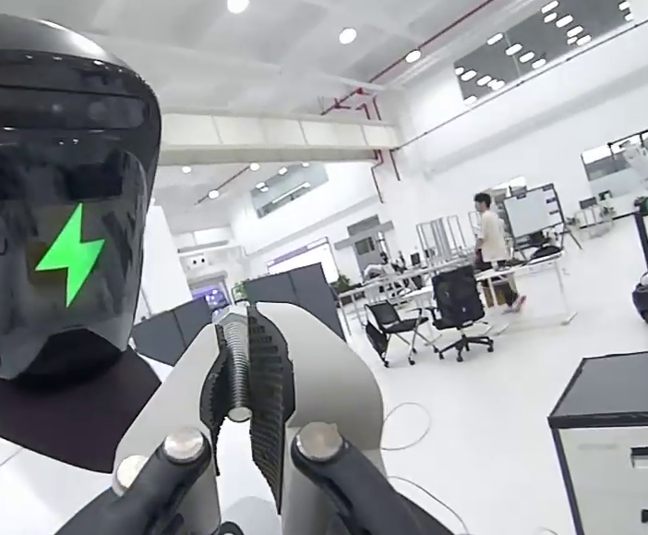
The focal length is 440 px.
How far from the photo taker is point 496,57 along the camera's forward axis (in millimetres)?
7714

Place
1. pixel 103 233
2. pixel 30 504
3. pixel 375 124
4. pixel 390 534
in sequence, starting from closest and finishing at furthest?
1. pixel 390 534
2. pixel 30 504
3. pixel 103 233
4. pixel 375 124

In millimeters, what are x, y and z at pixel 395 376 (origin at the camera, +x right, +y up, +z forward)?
(769, -1259, 5115)

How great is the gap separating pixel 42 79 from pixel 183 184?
23.111 feet

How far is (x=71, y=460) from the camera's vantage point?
25.4 centimetres

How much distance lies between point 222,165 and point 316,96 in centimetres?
191.1

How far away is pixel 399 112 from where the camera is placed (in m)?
8.70

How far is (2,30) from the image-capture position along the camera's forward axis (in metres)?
0.23

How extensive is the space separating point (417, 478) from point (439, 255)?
4894mm

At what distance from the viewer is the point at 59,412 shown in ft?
0.91

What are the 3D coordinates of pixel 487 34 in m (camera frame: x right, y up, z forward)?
(2.469, 3.583, 7.523)

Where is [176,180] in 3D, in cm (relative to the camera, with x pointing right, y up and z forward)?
(-232.7, 132.4, 680.0)

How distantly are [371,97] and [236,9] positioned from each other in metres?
3.77

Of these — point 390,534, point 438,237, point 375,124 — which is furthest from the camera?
point 375,124

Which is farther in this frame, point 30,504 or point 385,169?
point 385,169

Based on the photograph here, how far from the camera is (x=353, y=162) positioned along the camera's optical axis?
320.31 inches

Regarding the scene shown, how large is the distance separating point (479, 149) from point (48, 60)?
8.43m

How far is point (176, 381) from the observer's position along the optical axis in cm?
10.1

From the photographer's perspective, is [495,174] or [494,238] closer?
[494,238]

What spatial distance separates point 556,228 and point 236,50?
491.4cm

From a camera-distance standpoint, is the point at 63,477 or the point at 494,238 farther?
the point at 494,238

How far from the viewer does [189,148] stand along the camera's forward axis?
20.035 feet

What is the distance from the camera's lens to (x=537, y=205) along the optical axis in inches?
263.85
